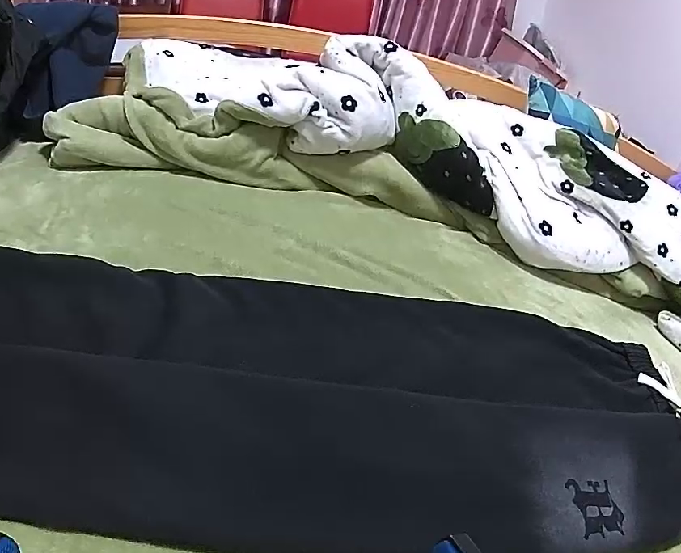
Now determine: the spot at (299, 264) or the black pants located at (202, 402), which is farther from the camera? Don't guess: give n/a if it isn't shown.
The spot at (299, 264).
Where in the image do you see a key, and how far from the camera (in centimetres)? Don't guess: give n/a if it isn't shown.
n/a
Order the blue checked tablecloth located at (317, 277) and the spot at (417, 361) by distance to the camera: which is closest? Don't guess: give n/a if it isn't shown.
n/a
